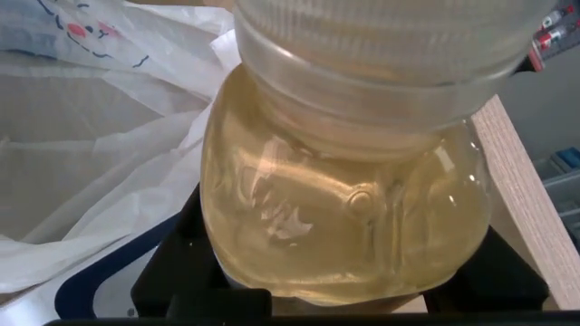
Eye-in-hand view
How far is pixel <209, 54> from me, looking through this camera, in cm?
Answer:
29.2cm
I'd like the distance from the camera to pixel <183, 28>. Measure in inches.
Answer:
10.9in
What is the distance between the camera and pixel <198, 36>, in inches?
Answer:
11.1in
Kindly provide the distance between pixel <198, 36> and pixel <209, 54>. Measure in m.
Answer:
0.019m
